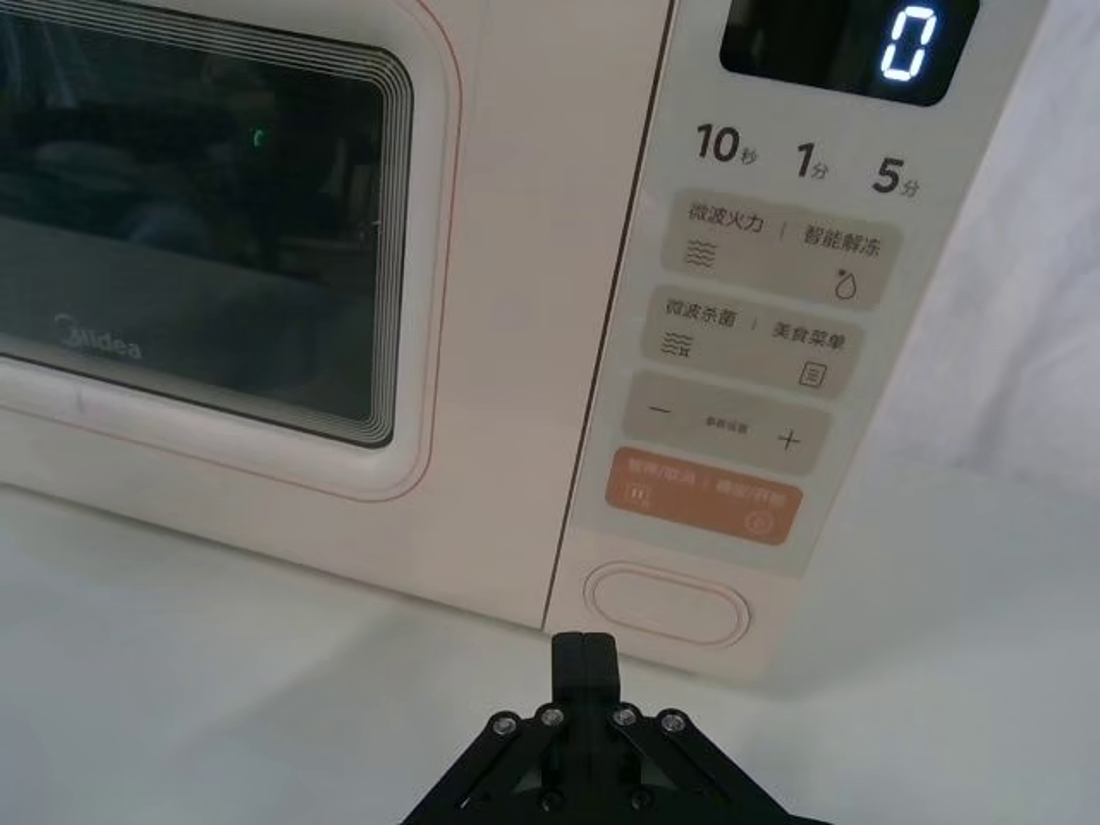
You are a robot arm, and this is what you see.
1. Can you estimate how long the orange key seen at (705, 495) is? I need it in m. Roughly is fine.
Tip to tip, the orange key seen at (705, 495) measures about 0.06 m.
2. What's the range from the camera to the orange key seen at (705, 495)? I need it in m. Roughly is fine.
The orange key seen at (705, 495) sits 0.21 m from the camera.
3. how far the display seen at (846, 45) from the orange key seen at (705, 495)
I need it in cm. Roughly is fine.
The actual distance between the display seen at (846, 45) and the orange key seen at (705, 495) is close to 12 cm.
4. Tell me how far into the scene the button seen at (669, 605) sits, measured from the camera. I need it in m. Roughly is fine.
The depth of the button seen at (669, 605) is 0.23 m.
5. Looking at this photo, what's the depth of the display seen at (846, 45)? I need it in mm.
The display seen at (846, 45) sits 152 mm from the camera.
